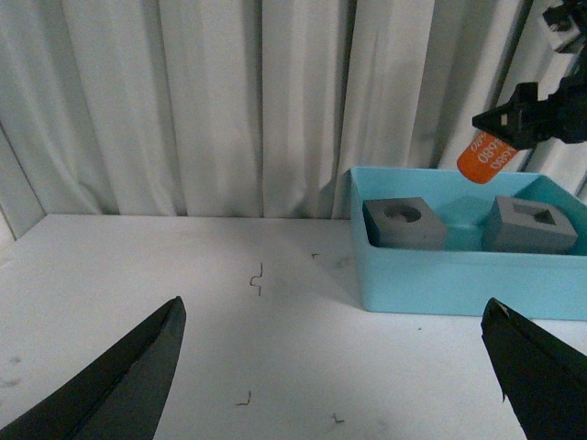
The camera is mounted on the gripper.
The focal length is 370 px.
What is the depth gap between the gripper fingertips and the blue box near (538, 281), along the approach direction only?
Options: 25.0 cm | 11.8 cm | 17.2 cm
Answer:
25.0 cm
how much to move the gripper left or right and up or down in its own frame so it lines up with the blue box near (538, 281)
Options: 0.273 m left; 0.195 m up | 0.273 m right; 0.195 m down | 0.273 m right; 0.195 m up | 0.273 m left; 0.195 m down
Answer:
0.273 m right; 0.195 m down
